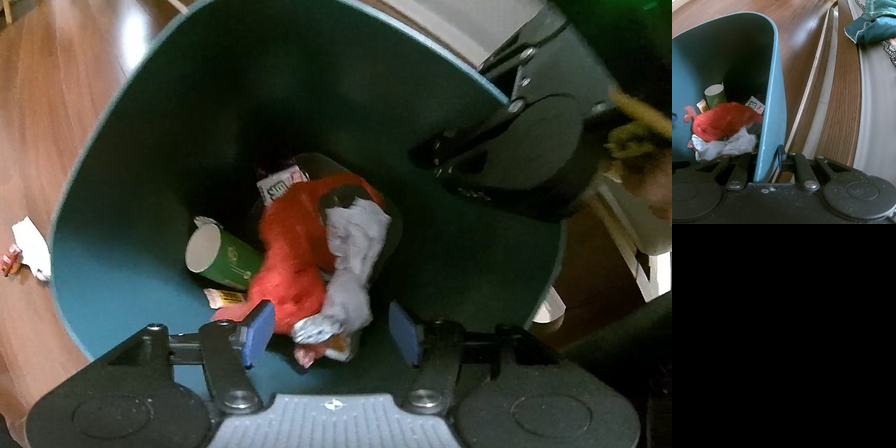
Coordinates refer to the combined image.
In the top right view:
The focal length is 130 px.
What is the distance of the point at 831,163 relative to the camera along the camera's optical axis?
3.13 inches

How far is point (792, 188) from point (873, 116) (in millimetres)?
222

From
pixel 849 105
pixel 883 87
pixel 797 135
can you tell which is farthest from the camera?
pixel 797 135

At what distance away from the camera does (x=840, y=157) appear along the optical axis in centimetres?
20.8

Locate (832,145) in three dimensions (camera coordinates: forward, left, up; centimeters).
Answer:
(24.3, -9.8, -6.7)

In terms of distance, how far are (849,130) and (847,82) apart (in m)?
0.131

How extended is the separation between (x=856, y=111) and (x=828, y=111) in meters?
0.091

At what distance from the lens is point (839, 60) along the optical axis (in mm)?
369

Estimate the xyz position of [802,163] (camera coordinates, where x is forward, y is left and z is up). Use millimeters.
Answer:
(78, -12, -32)

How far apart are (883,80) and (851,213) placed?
0.263m

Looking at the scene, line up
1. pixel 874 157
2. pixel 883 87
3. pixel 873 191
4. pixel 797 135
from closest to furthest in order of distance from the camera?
1. pixel 873 191
2. pixel 874 157
3. pixel 883 87
4. pixel 797 135

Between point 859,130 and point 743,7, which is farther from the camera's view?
point 743,7

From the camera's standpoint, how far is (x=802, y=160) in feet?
0.270

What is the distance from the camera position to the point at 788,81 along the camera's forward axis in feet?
1.610

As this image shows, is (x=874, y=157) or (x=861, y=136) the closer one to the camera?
(x=874, y=157)

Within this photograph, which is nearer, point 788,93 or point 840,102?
point 840,102

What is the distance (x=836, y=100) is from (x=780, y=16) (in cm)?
59.1

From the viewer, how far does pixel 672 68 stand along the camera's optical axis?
142 mm

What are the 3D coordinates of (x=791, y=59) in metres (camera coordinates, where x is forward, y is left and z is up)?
(0.528, -0.037, 0.228)

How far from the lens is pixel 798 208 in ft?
0.134

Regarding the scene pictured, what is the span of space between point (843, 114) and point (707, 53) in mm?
283

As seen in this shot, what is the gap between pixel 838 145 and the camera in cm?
23.0

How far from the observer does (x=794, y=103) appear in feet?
1.576
